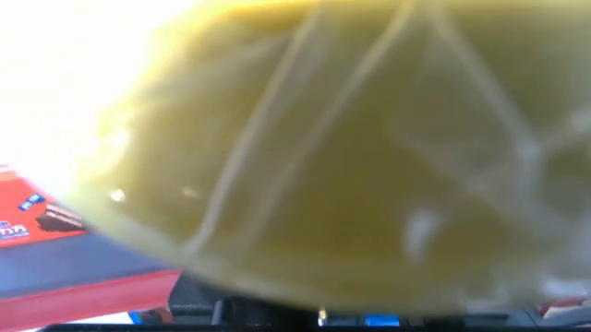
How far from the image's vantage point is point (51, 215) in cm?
32.6

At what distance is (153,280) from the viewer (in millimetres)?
300

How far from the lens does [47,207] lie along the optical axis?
0.32 metres

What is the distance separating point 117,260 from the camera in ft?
1.05
